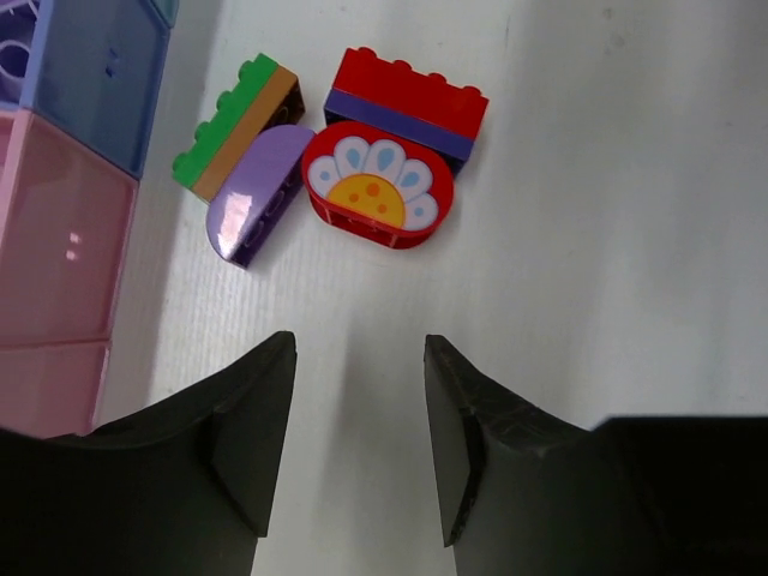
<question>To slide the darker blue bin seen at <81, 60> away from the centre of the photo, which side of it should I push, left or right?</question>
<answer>right</answer>
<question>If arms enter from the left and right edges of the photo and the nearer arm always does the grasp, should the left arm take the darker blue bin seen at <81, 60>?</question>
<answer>yes</answer>
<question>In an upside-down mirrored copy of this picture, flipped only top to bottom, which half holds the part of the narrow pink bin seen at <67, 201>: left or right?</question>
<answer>left</answer>
